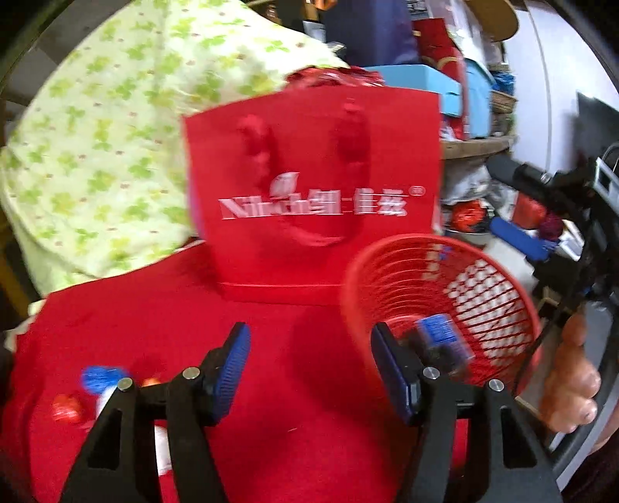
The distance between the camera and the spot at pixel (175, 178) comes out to 762 millimetres.
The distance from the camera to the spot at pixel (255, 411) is 263 millimetres.
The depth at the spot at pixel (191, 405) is 61 millimetres.
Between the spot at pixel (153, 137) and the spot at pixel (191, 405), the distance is 1015 millimetres.
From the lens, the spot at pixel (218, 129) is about 259 millimetres away.
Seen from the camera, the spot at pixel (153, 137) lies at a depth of 692 millimetres.
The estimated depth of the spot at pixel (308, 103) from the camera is 226 millimetres.
